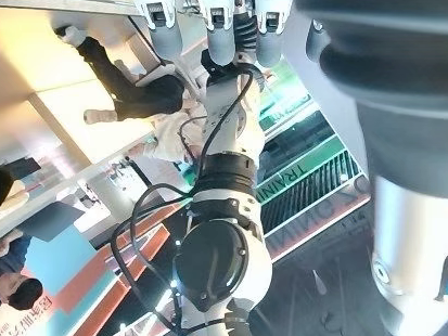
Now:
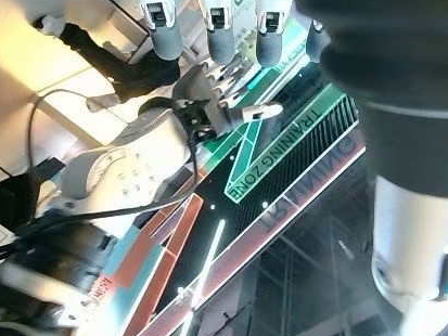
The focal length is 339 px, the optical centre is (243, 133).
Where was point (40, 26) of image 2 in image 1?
[62, 34]
